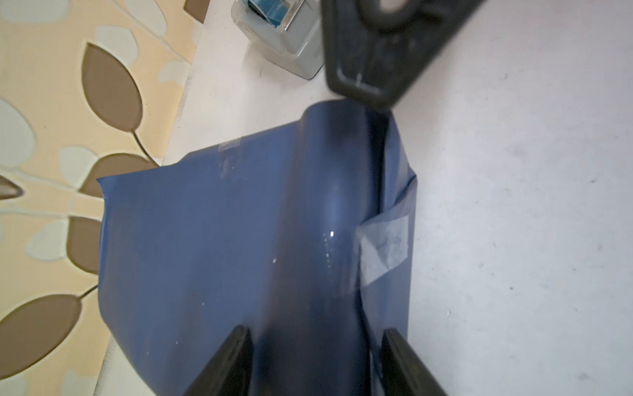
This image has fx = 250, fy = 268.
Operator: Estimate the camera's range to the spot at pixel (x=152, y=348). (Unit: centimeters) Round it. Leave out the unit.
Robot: 16
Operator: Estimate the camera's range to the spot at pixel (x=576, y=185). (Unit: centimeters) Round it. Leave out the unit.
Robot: 11
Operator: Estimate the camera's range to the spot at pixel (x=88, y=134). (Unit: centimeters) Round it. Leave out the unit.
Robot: 36
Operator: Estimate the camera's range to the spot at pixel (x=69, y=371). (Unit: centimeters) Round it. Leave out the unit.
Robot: 35
